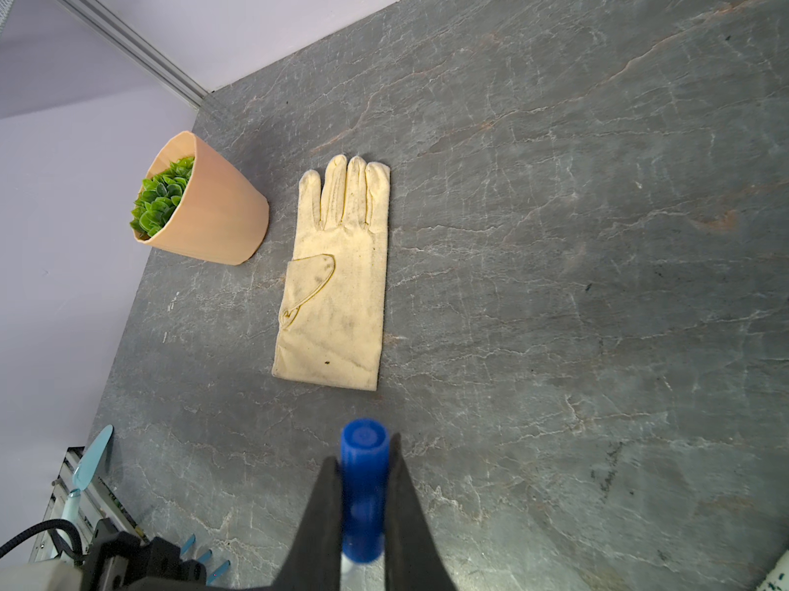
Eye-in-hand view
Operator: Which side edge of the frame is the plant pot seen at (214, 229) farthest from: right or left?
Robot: Right
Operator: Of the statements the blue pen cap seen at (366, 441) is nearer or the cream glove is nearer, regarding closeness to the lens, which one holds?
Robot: The blue pen cap is nearer
